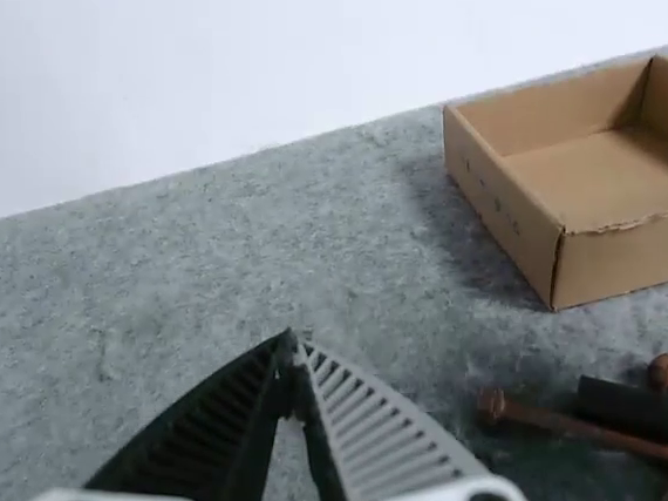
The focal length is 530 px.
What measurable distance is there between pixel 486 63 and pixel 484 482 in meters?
0.492

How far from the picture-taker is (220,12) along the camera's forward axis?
42.9 cm

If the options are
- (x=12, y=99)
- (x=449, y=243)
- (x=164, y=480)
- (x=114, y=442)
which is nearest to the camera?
(x=164, y=480)

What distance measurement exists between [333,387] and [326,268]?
0.202 m

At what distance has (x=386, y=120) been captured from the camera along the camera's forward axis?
1.479ft

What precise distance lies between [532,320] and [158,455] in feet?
0.681

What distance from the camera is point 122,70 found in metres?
0.433

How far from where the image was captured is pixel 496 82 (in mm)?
517

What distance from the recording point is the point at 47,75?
0.422m

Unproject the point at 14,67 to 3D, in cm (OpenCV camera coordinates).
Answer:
(-24.9, -14.3, 41.3)

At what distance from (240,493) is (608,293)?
0.224 m

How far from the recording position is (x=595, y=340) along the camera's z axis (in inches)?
9.41

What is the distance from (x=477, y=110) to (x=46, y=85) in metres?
0.336

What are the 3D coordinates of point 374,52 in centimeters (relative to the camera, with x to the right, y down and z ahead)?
(3.6, -17.6, 47.6)

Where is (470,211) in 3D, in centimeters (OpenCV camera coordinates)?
(8.5, -2.4, 33.2)

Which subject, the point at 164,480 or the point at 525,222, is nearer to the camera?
the point at 164,480

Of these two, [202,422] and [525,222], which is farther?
[525,222]

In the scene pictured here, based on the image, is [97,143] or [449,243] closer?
[449,243]

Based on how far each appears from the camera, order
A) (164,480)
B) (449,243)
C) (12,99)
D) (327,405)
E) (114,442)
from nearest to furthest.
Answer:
(164,480) < (327,405) < (114,442) < (449,243) < (12,99)

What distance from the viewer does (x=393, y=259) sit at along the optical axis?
306 millimetres

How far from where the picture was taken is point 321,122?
492 mm

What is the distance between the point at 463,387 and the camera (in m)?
0.230

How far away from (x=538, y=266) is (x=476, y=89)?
0.993 feet
